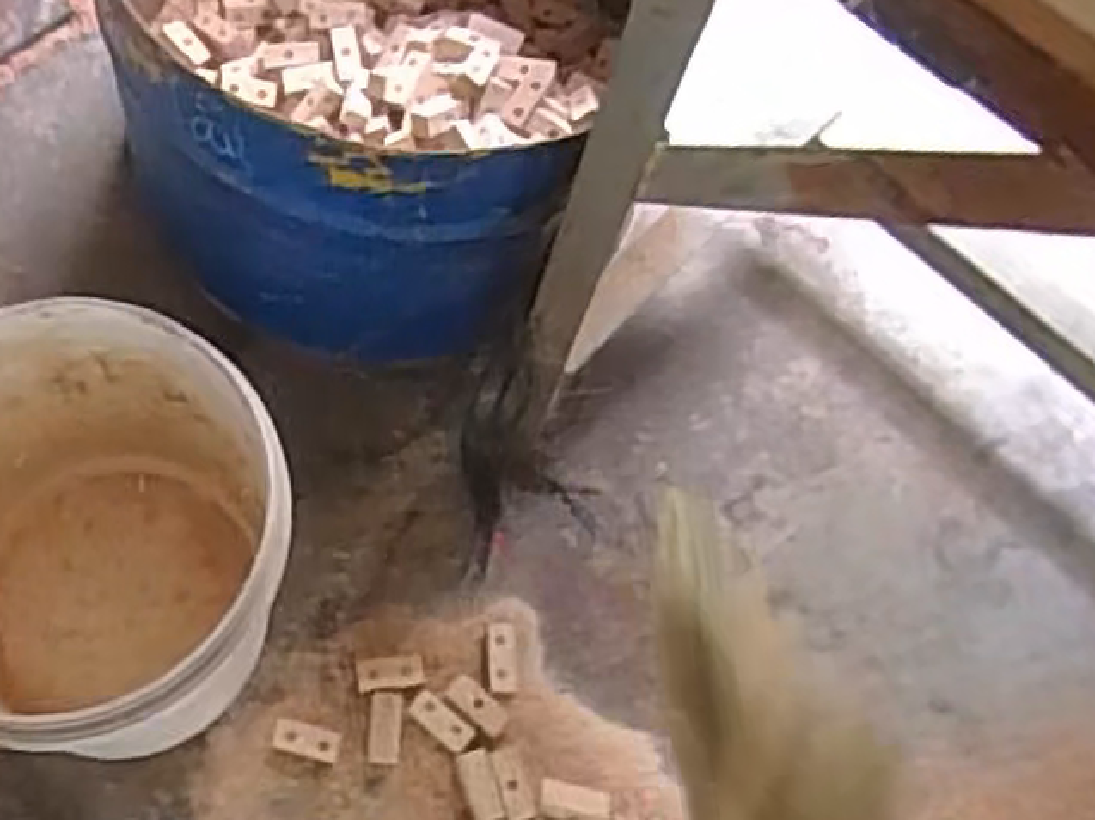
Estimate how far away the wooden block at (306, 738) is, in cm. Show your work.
Endpoints: (272, 731), (340, 749)
Physical size: about 6.4 cm
Size in the image = sqrt((340 - 272)^2 + (749 - 731)^2) = 70 px
Focal length: about 1300 px
Depth = focal length * physical size / size in the image = 1300 * 6.4 / 70 = 118.9 cm
